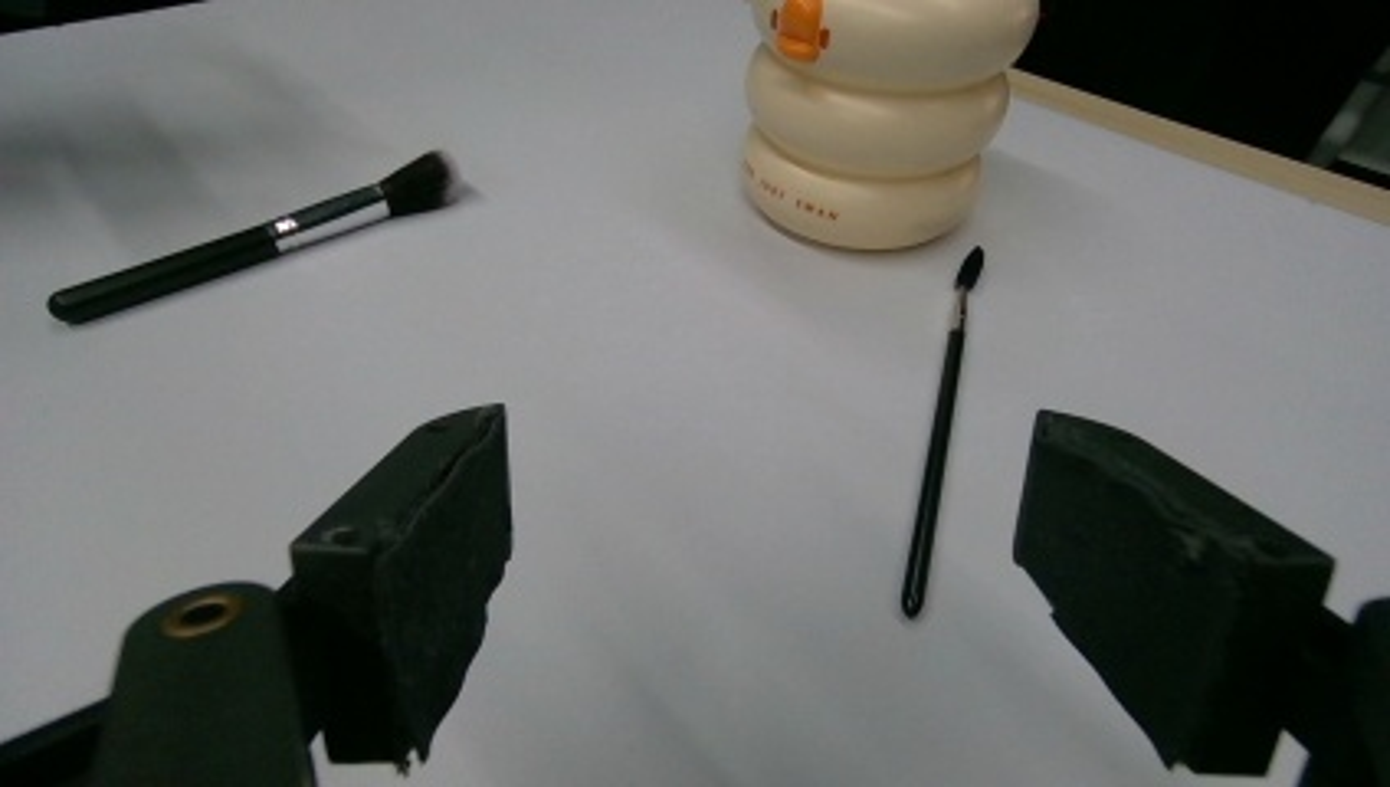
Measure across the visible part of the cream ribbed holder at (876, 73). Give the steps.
True size ≈ 8.9 cm
Opposite edges: (755, 124), (998, 124)
Size in pixels = 998 - 755 = 243 px
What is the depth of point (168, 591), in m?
0.182
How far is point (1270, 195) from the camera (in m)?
0.333
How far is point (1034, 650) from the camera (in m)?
0.173
